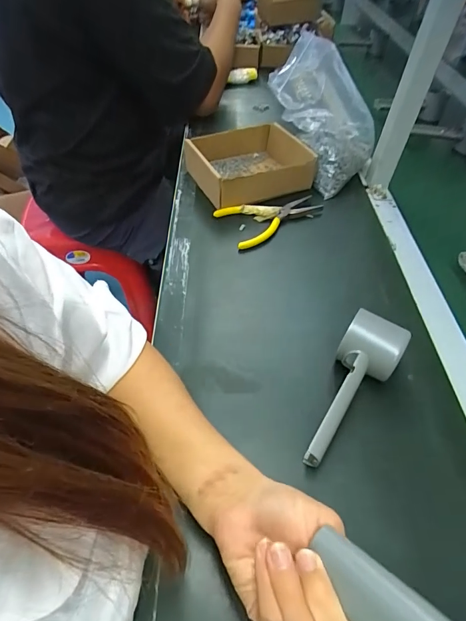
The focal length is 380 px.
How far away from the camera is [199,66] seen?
0.689 meters

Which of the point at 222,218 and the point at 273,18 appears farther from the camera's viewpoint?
the point at 273,18

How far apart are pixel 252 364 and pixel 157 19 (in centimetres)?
61.0

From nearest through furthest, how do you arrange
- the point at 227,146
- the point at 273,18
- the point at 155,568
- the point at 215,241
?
the point at 155,568 < the point at 215,241 < the point at 227,146 < the point at 273,18

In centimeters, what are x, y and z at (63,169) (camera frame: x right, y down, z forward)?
(-36.3, -30.1, 81.0)

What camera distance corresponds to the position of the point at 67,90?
2.203 ft

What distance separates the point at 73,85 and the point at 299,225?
473mm

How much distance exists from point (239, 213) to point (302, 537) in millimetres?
438

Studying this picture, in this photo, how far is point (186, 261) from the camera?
0.489 meters

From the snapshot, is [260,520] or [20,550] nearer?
[20,550]

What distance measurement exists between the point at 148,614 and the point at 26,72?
2.661 feet

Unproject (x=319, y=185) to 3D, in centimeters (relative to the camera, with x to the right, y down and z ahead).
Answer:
(13.5, -19.6, 59.3)

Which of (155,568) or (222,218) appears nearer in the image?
(155,568)

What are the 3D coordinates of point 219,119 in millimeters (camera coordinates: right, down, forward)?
(-29, -404, 799)

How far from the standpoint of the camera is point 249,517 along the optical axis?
9.14 inches

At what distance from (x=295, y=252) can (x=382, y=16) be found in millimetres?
1850

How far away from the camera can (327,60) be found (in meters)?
0.553

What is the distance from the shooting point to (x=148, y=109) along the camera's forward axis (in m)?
0.725

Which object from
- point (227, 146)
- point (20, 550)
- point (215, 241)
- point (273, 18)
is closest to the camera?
point (20, 550)

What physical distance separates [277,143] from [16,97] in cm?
51.2

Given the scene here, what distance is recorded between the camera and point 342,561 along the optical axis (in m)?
0.195

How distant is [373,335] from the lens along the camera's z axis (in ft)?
1.125

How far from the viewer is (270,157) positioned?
2.163 feet
